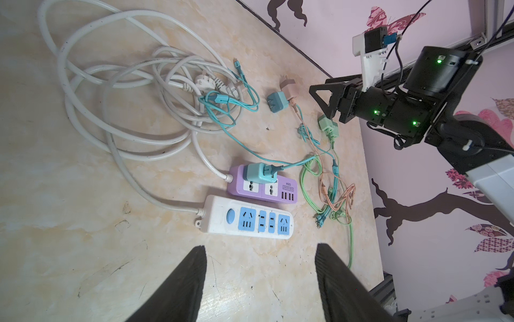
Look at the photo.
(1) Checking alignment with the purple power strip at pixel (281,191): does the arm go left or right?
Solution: From what I can see, right.
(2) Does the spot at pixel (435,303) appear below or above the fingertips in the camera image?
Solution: In the camera image, the spot at pixel (435,303) is below the fingertips.
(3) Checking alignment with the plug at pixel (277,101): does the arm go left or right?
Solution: From what I can see, right.
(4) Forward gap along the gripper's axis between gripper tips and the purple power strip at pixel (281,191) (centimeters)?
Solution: Around 23.3 cm to go.
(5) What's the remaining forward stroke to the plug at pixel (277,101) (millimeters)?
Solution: That'd be 365 mm.
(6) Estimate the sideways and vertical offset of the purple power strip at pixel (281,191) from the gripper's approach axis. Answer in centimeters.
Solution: Move the gripper 4.8 cm right and 14.2 cm down.
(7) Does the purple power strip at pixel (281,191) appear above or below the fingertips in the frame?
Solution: The purple power strip at pixel (281,191) appears above the fingertips in the frame.
